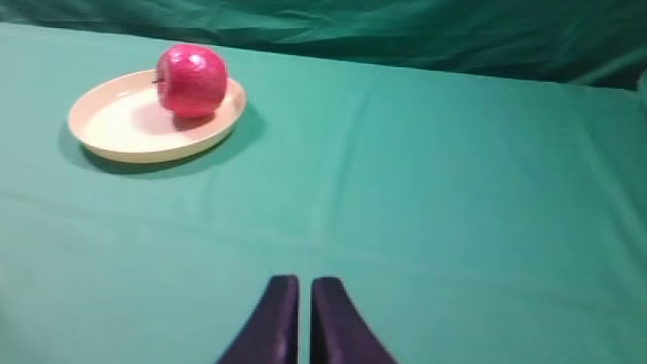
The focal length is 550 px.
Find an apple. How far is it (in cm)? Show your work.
Pixel: (192, 81)
Endpoints: (191, 44), (191, 117)
Span in pixels = 117 - 44 = 73 px
True span: about 7.6 cm
Distance from the camera = focal length * true span / span in pixels = 550 * 7.6 / 73 = 57.3 cm
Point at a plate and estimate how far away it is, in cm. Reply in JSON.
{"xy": [121, 128], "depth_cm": 60.0}
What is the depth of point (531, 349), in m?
0.37
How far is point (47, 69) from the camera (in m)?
0.73
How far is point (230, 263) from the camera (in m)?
0.44
